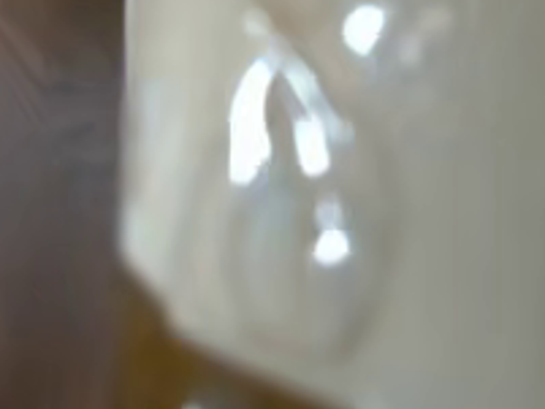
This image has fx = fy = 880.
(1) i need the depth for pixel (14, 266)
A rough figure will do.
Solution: 46 cm
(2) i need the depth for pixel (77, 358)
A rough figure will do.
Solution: 40 cm
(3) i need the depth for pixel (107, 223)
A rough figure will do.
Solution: 39 cm
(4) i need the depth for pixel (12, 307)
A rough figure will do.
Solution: 46 cm
